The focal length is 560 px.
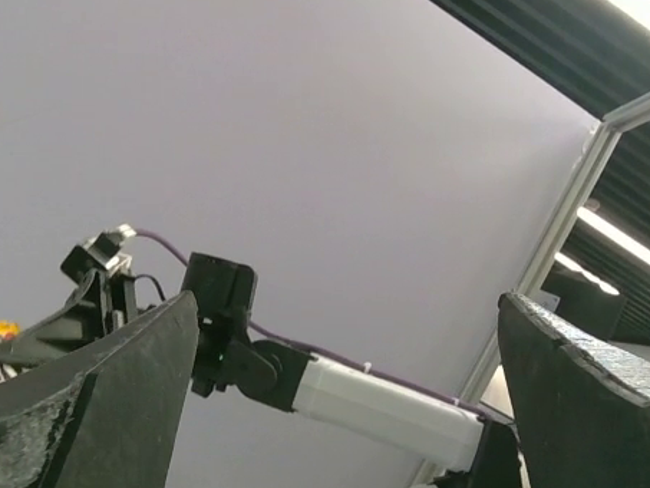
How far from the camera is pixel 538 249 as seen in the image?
0.923m

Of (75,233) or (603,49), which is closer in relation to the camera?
(75,233)

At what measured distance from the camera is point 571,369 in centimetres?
9.9

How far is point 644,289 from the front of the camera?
13.785ft

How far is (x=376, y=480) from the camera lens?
0.865 meters

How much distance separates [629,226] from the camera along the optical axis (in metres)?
3.816

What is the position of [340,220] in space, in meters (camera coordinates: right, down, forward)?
(0.026, -0.037, 0.887)

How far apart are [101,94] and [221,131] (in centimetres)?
18.4

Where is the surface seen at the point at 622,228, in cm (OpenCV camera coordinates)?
(211.6, -10.7, 387.6)

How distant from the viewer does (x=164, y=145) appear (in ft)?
2.815

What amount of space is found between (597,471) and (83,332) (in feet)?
1.497

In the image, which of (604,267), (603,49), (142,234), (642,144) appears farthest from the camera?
(604,267)

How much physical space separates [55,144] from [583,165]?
84.6cm

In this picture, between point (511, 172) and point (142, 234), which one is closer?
point (142, 234)

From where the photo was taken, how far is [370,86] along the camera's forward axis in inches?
35.76

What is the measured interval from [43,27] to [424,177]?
0.621 meters

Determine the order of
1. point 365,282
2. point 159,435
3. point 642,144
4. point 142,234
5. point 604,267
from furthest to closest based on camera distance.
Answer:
1. point 604,267
2. point 642,144
3. point 365,282
4. point 142,234
5. point 159,435

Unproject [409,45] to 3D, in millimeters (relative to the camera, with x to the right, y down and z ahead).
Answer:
(141, -330, 922)

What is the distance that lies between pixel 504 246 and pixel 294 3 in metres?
0.523

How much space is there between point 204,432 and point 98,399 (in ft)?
2.617

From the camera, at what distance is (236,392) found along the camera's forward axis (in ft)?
2.778

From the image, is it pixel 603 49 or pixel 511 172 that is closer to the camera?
pixel 511 172

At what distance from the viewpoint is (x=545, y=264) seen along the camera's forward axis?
2.992ft
